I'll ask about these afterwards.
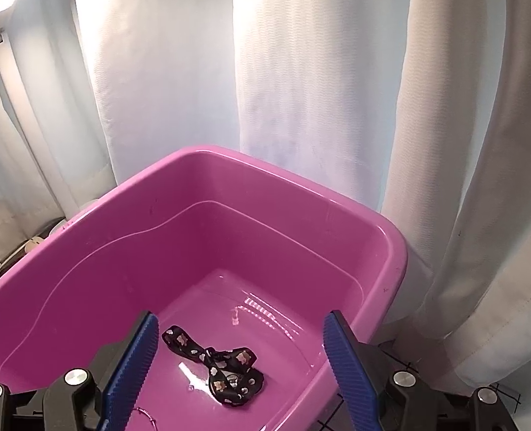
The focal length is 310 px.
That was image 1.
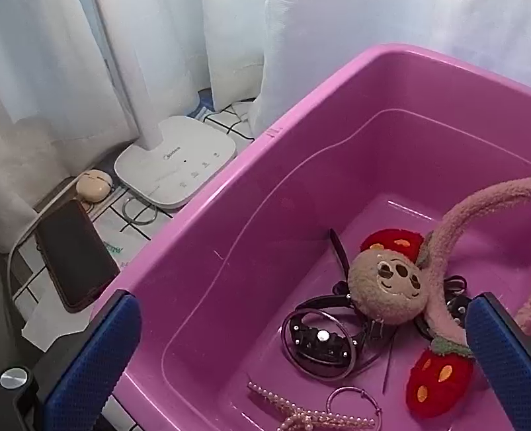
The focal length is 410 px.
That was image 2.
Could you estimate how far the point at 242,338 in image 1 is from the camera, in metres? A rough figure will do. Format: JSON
{"answer_m": 0.35}
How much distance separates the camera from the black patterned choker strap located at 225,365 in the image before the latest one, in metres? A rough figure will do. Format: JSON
{"answer_m": 0.30}
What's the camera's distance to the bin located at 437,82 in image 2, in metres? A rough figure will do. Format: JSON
{"answer_m": 0.33}
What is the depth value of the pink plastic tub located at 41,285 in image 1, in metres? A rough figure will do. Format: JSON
{"answer_m": 0.22}
